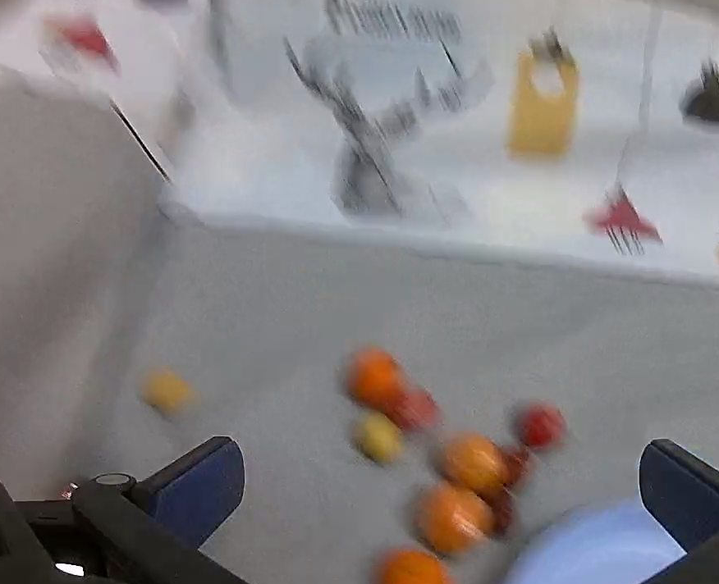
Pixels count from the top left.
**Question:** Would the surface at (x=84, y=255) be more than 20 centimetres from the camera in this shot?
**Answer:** yes

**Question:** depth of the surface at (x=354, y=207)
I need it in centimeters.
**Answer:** approx. 56.2 centimetres

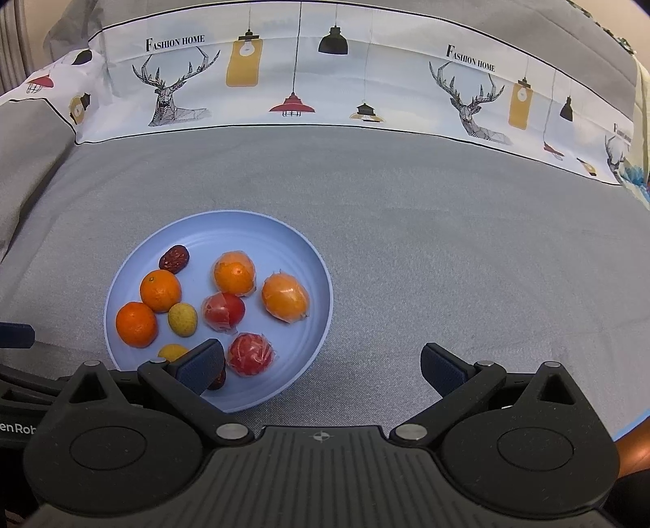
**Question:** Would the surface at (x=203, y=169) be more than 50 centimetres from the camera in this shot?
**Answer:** no

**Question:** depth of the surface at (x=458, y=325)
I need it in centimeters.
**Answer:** approx. 26.7 centimetres

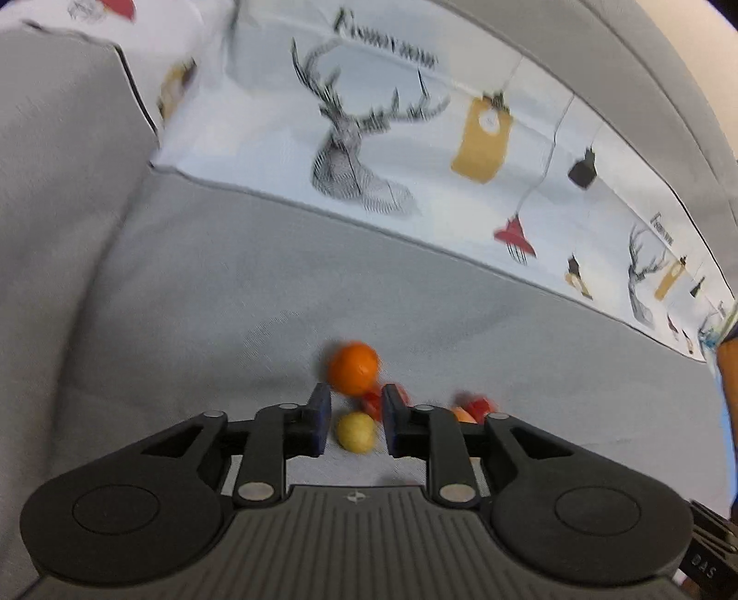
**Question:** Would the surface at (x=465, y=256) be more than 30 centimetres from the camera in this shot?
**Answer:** yes

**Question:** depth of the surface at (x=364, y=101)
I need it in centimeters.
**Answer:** approx. 34.3 centimetres

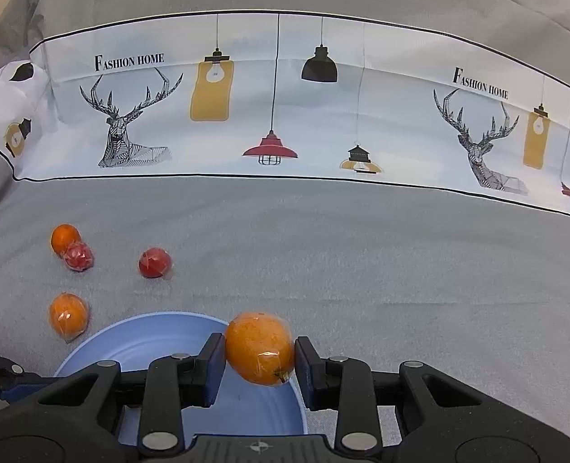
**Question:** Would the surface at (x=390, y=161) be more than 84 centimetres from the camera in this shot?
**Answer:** no

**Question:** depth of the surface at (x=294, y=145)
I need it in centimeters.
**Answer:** approx. 52.3 centimetres

